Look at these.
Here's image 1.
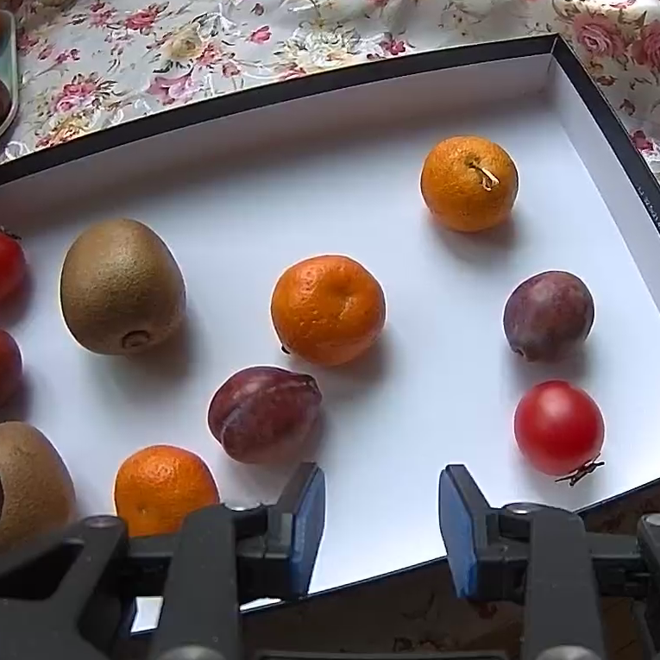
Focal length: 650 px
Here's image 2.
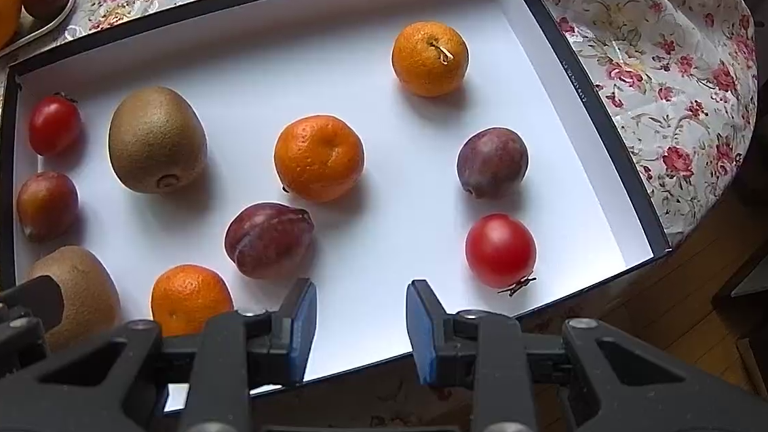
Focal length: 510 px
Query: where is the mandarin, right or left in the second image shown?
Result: left
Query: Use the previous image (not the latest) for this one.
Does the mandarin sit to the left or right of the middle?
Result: left
